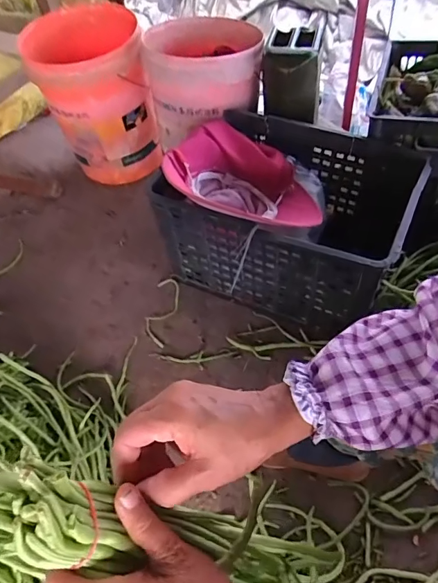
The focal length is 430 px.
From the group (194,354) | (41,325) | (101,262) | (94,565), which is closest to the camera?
(94,565)

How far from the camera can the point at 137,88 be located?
3.652ft

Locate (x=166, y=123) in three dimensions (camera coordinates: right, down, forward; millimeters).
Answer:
(-132, -429, 1136)

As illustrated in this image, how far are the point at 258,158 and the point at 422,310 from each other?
72.0 centimetres

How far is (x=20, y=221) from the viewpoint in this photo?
1258 mm

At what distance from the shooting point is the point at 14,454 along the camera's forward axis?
0.703 m

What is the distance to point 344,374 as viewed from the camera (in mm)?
304

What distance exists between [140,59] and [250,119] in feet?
0.974

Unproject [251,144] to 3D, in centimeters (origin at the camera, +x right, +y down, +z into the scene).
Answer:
(7.3, -32.5, 96.9)

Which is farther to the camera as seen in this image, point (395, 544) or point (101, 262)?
point (101, 262)

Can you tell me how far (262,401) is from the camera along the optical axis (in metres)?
0.303

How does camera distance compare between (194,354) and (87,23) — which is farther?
(87,23)

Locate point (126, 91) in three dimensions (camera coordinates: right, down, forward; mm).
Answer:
(-228, -495, 1109)

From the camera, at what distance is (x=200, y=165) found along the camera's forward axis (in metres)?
0.992

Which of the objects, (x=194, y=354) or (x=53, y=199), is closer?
(x=194, y=354)

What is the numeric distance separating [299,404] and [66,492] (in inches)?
6.11

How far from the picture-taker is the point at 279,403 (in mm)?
303

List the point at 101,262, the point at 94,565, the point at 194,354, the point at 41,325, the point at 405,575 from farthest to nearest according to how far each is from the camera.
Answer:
the point at 101,262, the point at 41,325, the point at 194,354, the point at 405,575, the point at 94,565

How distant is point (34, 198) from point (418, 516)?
1.214 metres

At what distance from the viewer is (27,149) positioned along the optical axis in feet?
5.107

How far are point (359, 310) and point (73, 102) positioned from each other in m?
0.849

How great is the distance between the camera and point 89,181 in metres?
1.349

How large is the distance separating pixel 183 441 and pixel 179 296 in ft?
2.506
